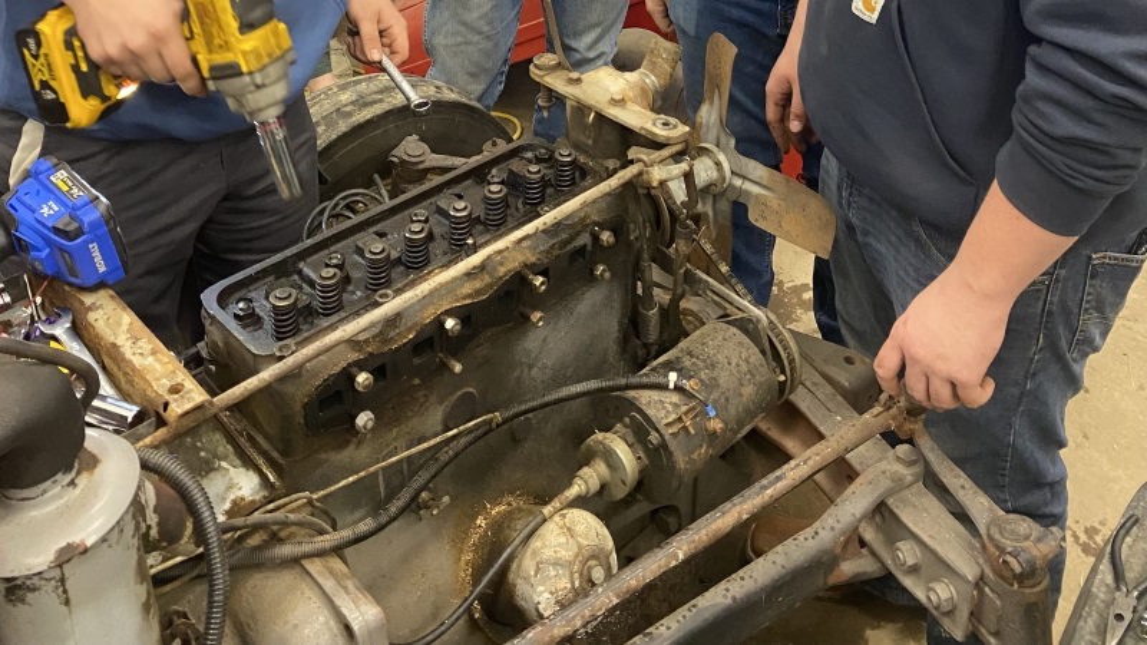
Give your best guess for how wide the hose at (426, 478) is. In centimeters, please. About 2.1 centimeters
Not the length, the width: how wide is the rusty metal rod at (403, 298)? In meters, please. About 0.015 meters
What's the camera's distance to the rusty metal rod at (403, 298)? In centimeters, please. About 188.8 centimeters
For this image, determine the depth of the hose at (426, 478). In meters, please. About 1.976 meters
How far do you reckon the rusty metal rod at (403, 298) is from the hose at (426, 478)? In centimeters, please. About 23.2 centimeters
